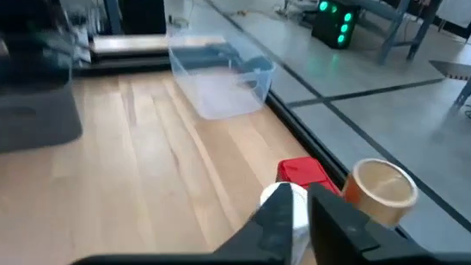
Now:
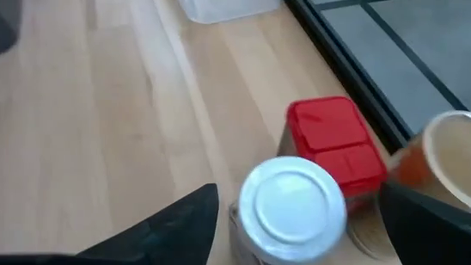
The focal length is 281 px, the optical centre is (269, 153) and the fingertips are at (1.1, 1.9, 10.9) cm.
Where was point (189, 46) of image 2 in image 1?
[203, 134]
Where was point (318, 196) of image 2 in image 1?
[301, 200]
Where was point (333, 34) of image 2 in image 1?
[301, 123]
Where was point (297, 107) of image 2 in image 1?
[284, 162]
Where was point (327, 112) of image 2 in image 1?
[301, 165]
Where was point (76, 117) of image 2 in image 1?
[125, 182]
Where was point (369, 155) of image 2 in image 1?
[328, 187]
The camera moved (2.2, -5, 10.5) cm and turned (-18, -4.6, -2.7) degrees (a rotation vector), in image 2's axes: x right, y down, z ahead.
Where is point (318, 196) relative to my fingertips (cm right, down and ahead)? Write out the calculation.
Match in image 1: (301, 200)
Lens distortion: small
Corrected for the turn = (301, 200) rotated by (18, 4.6, 2.7) degrees = (324, 113)
Disparity in y = 113 − 196 = -83 px
Pixels from centre = 113 − 153 = -40 px
Depth = (focal length × move down − pixels from centre × move ahead) ÷ disparity = (281 × (-5) − (-40) × 10.5) ÷ (-83) = (-1405 − (-420)) ÷ (-83) = -985 ÷ (-83) = 11.9 cm
Right of the camera = (x − centre x) × depth ÷ focal length = (318 − 269) × 11.9 ÷ 281 = 2.1 cm
Down from the camera = (y − centre y) × depth ÷ focal length = (196 − 153) × 11.9 ÷ 281 = 1.8 cm
Offset = (right, down, depth) − fingertips = (2.1, 1.8, 11.9) − (1.1, 1.9, 10.9) = (1.0, -0.1, 1.0) cm
Is that point where the fingertips would close? maybe
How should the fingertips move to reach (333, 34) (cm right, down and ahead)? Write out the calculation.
Match in image 1: (301, 123)
Lens distortion: small
Corrected for the turn = (301, 123) rotated by (18, 4.6, 2.7) degrees = (332, 29)
Disparity in y = 29 − 34 = -5 px, too small to triangulate
Depth ≈ 31.5 cm
Right of the camera = (x − centre x) × depth ÷ focal length = (333 − 269) × 31.5 ÷ 281 = 7.2 cm
Down from the camera = (y − centre y) × depth ÷ focal length = (34 − 153) × 31.5 ÷ 281 = -13.3 cm
Offset = (right, down, depth) − fingertips = (7.2, -13.3, 31.5) − (1.1, 1.9, 10.9) = (6.1, -15.2, 20.6) cm
Is that point where the fingertips would close? no
